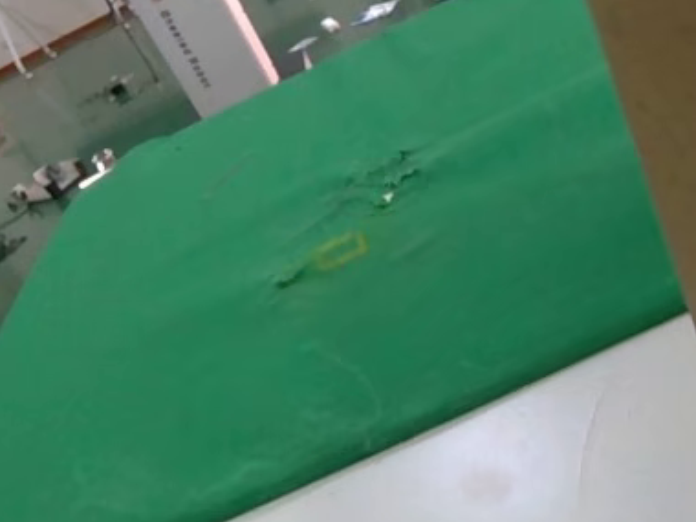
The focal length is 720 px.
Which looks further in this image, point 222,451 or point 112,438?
point 112,438

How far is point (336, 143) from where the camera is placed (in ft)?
2.036

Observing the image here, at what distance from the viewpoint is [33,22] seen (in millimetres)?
6125

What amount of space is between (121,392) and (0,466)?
0.081 meters

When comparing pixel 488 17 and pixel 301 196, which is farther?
pixel 488 17

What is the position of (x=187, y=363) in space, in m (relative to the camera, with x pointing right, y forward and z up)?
(-0.097, 0.445, -0.062)

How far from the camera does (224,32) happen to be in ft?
7.626

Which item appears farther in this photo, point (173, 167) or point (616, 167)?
point (173, 167)

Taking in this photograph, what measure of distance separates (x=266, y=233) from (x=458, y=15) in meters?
0.358

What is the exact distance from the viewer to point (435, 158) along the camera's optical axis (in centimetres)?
51.8

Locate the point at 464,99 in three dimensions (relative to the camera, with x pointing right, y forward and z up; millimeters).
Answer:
(94, 575, 131)

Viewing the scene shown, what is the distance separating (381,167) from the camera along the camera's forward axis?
54.2cm

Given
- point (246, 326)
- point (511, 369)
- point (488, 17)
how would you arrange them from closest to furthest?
point (511, 369) → point (246, 326) → point (488, 17)

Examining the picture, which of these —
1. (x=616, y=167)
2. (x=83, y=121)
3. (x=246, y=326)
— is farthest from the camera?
(x=83, y=121)

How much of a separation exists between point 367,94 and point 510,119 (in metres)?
0.205

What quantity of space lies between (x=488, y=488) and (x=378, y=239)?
210 millimetres

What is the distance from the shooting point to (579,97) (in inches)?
19.31

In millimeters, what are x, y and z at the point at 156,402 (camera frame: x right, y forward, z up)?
(-110, 426, -81)

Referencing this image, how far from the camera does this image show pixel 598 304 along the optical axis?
0.331 m

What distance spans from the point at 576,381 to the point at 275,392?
0.158 meters

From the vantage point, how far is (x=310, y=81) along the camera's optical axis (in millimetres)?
784

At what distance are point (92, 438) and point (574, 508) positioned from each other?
0.926 ft

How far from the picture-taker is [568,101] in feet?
1.616
